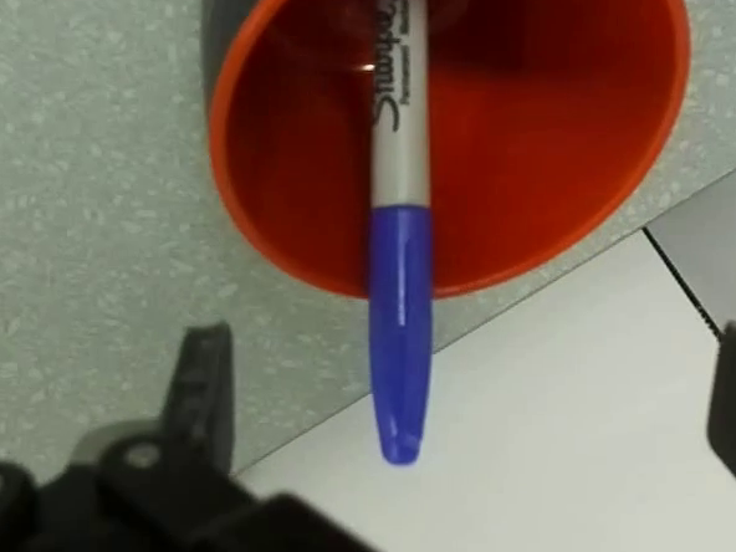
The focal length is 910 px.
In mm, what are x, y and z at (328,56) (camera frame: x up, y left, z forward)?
(56, 10, 232)

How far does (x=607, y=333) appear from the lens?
693 millimetres

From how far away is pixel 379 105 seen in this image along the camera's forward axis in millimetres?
194

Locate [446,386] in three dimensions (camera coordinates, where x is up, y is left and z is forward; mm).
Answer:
(-81, -57, 680)

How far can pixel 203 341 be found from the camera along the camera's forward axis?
148 mm

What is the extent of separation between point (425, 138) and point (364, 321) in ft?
0.48

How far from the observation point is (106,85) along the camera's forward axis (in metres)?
0.24

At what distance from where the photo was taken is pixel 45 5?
22.3 cm

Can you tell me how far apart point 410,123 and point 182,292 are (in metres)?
0.14

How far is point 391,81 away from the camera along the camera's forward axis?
193 millimetres

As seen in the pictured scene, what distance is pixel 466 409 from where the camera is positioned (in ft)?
2.20

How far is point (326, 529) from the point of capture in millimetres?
95

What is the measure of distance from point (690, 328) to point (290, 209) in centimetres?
56.2

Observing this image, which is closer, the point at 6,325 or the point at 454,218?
the point at 454,218

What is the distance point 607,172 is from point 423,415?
0.06 metres

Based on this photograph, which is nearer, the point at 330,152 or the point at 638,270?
the point at 330,152

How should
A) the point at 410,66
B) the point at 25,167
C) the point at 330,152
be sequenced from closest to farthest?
the point at 410,66 → the point at 330,152 → the point at 25,167

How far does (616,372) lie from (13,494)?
61.4 centimetres

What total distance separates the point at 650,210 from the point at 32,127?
202 millimetres

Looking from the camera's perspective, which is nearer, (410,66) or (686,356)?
(410,66)

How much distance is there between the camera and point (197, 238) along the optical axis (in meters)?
0.29

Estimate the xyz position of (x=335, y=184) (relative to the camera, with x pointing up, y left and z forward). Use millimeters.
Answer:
(21, 8, 206)

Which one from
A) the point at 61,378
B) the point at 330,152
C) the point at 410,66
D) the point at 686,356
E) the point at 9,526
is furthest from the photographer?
the point at 686,356
